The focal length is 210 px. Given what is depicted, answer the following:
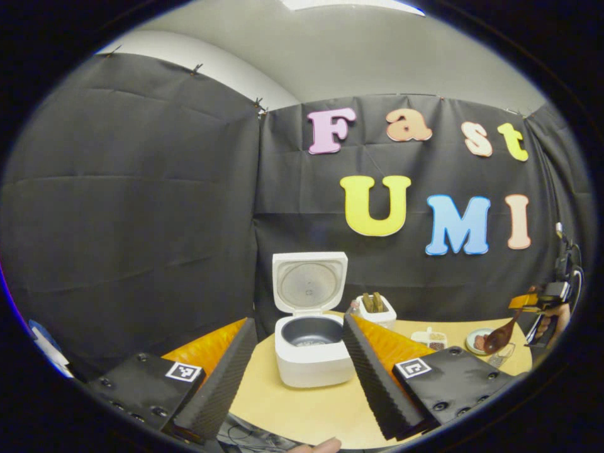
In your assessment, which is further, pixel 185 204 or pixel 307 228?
pixel 307 228

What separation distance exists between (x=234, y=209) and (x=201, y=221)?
251 mm

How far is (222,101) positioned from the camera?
3.067 ft

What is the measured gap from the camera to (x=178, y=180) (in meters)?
0.761

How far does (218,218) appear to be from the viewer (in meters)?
0.988

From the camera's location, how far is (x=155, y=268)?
2.131 ft

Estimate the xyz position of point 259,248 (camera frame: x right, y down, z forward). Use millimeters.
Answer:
(-267, 155, 1237)

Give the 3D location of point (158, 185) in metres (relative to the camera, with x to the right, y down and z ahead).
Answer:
(-0.599, -0.196, 0.669)

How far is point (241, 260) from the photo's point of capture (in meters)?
1.139

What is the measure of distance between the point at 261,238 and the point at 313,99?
2.931 metres

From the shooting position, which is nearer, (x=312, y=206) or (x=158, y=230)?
(x=158, y=230)

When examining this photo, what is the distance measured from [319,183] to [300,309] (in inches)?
30.03

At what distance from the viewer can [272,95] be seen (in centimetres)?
216.2

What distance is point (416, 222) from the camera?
2.914 feet

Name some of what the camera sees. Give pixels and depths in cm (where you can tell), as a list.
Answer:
- spoon [499,338]
- white rice cooker [314,362]: 41.0 cm

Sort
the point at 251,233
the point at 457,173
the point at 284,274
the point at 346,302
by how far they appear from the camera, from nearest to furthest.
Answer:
the point at 284,274 < the point at 457,173 < the point at 346,302 < the point at 251,233

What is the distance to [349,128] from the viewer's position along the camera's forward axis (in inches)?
41.30

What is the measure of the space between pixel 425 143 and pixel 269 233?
1.090 m
